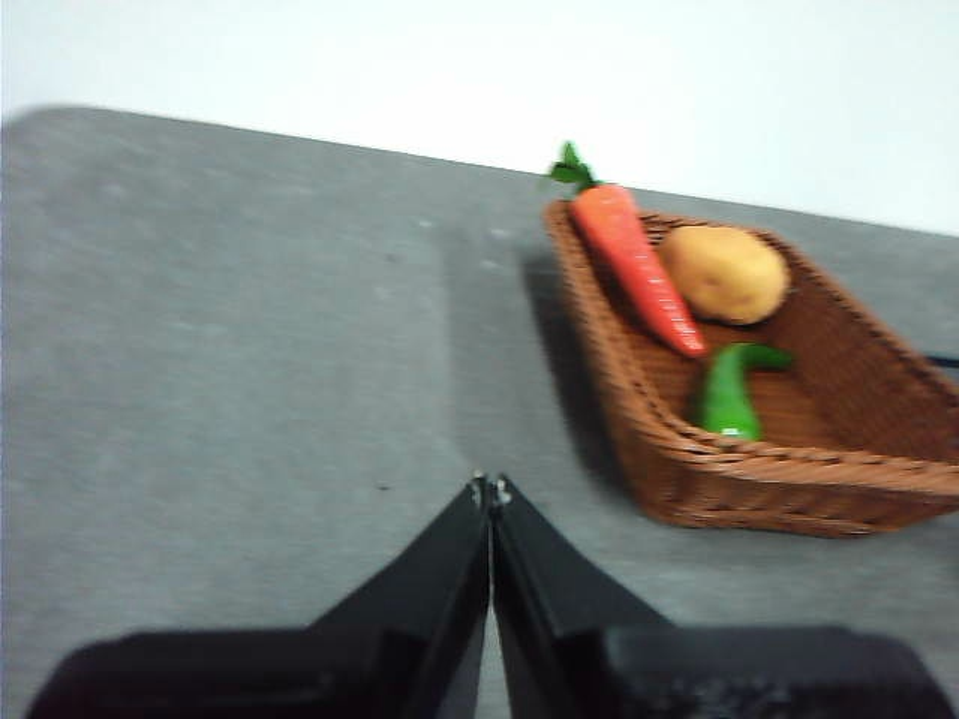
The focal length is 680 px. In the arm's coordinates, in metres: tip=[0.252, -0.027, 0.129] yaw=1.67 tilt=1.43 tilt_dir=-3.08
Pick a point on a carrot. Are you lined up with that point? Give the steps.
Carrot: pixel (604, 210)
Where the gripper would land if it went straight down: below the picture
Gap right in the picture: about 0.084 m
Gap up in the picture: about 0.340 m
Picture right, in the arm's axes = (cos(yaw), sin(yaw)) = (cos(1.67), sin(1.67)) = (-0.099, 0.995)
Picture up, in the arm's axes = (-sin(yaw), cos(yaw)) = (-0.995, -0.099)
Move = gap right * picture right + gap up * picture up = 0.084 * (-0.099, 0.995) + 0.340 * (-0.995, -0.099) = (-0.347, 0.050) m
Goal = tip + move = (0.252, -0.027) + (-0.347, 0.050) = (-0.095, 0.023) m
Distance to move = sqrt((-0.347)^2 + 0.050^2) = 0.351 m
Lined up (within 0.02 m)? 0.351 >= 0.02, so no
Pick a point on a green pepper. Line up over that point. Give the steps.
Green pepper: pixel (724, 411)
Where the gripper would land if it went straight down: below the picture
Gap right in the picture: about 0.130 m
Gap up in the picture: about 0.172 m
Picture right, in the arm's axes = (cos(yaw), sin(yaw)) = (cos(1.67), sin(1.67)) = (-0.099, 0.995)
Picture up, in the arm's axes = (-sin(yaw), cos(yaw)) = (-0.995, -0.099)
Move = gap right * picture right + gap up * picture up = 0.130 * (-0.099, 0.995) + 0.172 * (-0.995, -0.099) = (-0.184, 0.112) m
Goal = tip + move = (0.252, -0.027) + (-0.184, 0.112) = (0.068, 0.085) m
Distance to move = sqrt((-0.184)^2 + 0.112^2) = 0.215 m
Already lined up (within 0.02 m)? 0.215 >= 0.02, so no
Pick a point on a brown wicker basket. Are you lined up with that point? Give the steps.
Brown wicker basket: pixel (857, 456)
Where the gripper would land if it went straight down: below the picture
Gap right in the picture: about 0.159 m
Gap up in the picture: about 0.116 m
Picture right, in the arm's axes = (cos(yaw), sin(yaw)) = (cos(1.67), sin(1.67)) = (-0.099, 0.995)
Picture up, in the arm's axes = (-sin(yaw), cos(yaw)) = (-0.995, -0.099)
Move = gap right * picture right + gap up * picture up = 0.159 * (-0.099, 0.995) + 0.116 * (-0.995, -0.099) = (-0.131, 0.147) m
Goal = tip + move = (0.252, -0.027) + (-0.131, 0.147) = (0.121, 0.120) m
Distance to move = sqrt((-0.131)^2 + 0.147^2) = 0.197 m
Lined up (within 0.02 m)? 0.197 >= 0.02, so no
